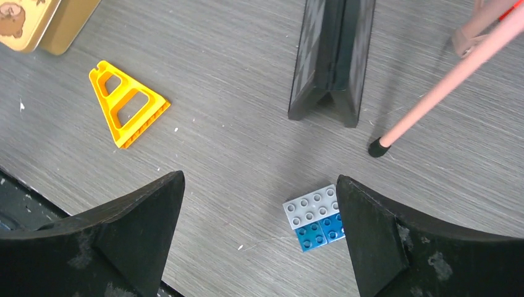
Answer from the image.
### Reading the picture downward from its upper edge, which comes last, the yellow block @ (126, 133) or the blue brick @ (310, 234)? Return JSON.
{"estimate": "the blue brick"}

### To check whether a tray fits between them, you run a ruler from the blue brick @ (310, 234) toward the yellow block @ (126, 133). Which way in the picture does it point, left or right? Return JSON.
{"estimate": "left"}

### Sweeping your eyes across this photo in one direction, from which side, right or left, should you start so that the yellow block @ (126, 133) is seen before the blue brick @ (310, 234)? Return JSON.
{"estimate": "left"}

